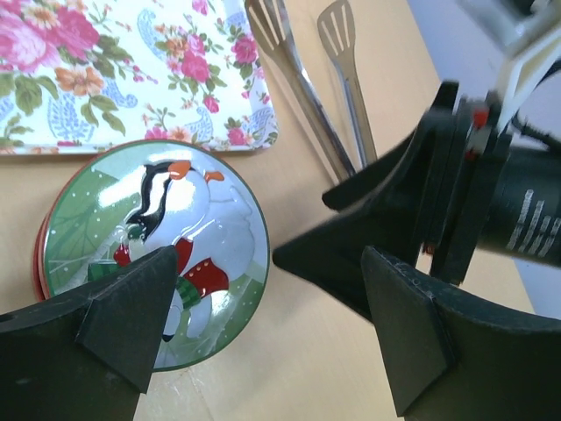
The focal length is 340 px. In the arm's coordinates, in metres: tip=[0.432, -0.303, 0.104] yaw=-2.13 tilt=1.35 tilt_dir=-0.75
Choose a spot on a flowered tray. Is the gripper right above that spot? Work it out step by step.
Flowered tray: at (102, 74)
Where the gripper would land: (225, 269)
Gap right in the image ≈ -0.072 m
Gap up in the image ≈ 0.118 m
Image right, in the arm's axes = (cos(yaw), sin(yaw)) = (cos(-2.13), sin(-2.13)) = (-0.531, -0.848)
Image up, in the arm's axes = (-sin(yaw), cos(yaw)) = (0.848, -0.531)
Move = gap right · image right + gap up · image up = -0.072 · (-0.531, -0.848) + 0.118 · (0.848, -0.531) = (0.138, -0.002) m
New position = tip + move = (0.432, -0.303) + (0.138, -0.002) = (0.570, -0.305) m
Length of the move = √(0.138² + (-0.002)²) = 0.138 m
Lined up (within 0.02 m)? 0.138 ≥ 0.02, so no
